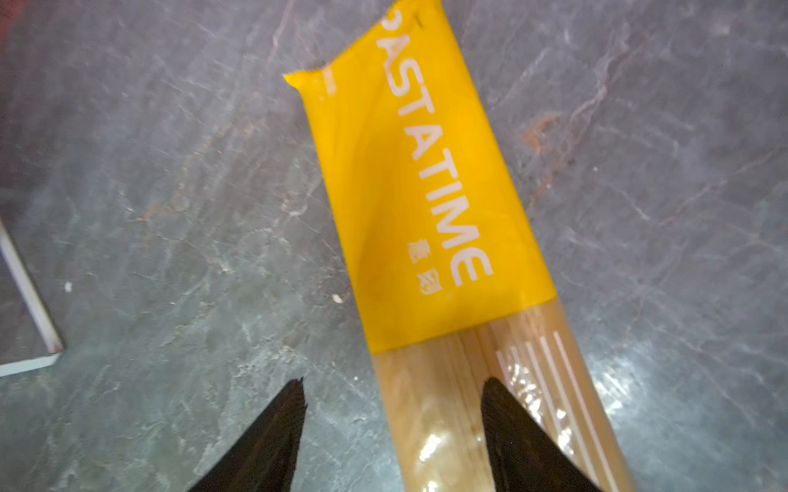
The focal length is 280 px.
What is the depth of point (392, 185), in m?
0.124
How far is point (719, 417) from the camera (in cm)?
10.4
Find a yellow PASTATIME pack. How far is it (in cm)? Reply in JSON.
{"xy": [447, 269], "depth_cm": 11.1}
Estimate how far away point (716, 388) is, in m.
0.104
